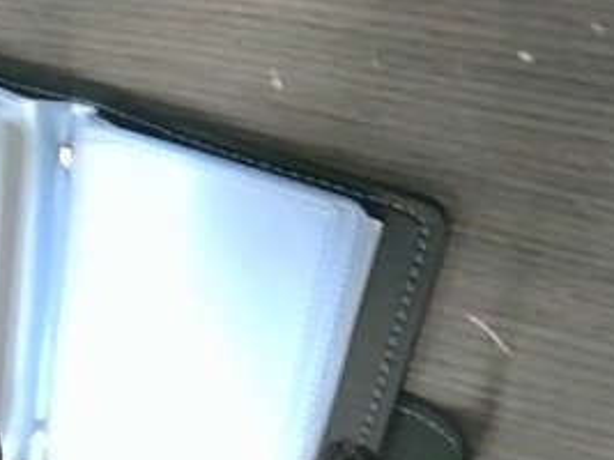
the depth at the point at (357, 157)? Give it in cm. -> approximately 18.9 cm
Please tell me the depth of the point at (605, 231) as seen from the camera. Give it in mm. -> approximately 178 mm
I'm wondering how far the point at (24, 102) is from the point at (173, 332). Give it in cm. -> approximately 5.7 cm
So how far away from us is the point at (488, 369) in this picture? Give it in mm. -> approximately 193 mm
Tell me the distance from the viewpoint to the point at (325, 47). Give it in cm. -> approximately 18.5 cm
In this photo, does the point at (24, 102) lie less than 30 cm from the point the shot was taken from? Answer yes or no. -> yes
